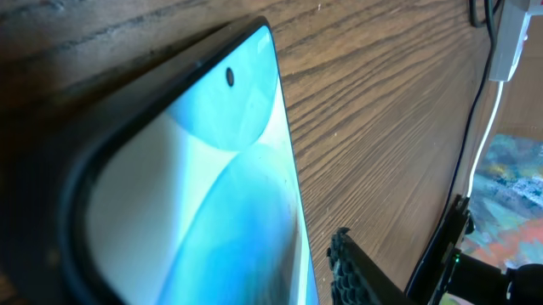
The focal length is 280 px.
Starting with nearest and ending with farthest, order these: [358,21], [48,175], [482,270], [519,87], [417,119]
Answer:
1. [48,175]
2. [358,21]
3. [417,119]
4. [482,270]
5. [519,87]

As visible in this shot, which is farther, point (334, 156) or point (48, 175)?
point (334, 156)

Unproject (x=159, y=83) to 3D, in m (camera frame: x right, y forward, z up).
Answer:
(-0.025, 0.062, 0.016)

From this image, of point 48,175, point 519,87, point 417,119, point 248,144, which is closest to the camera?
point 48,175

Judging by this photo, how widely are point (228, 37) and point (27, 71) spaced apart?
43mm

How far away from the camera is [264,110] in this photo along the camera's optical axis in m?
0.09

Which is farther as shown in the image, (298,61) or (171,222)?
(298,61)

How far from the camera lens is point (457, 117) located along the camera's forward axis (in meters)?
0.33

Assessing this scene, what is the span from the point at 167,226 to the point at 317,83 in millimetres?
78

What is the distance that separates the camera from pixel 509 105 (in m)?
0.72

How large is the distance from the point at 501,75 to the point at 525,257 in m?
0.87

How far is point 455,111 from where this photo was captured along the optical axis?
0.31m

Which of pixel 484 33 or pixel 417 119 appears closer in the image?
pixel 417 119

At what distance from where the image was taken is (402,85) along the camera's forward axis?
176 mm

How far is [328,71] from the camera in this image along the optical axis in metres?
0.12

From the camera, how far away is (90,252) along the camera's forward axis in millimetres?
54

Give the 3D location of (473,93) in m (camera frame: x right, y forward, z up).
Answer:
(0.264, 0.357, 0.078)

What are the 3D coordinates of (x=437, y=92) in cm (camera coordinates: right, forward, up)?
(14.3, 23.7, 5.2)

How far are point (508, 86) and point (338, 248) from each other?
2.708 feet

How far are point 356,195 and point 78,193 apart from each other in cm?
14.8

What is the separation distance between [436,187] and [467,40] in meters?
0.17

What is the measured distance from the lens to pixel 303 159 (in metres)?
0.12

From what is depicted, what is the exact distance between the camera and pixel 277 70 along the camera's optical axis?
0.09m
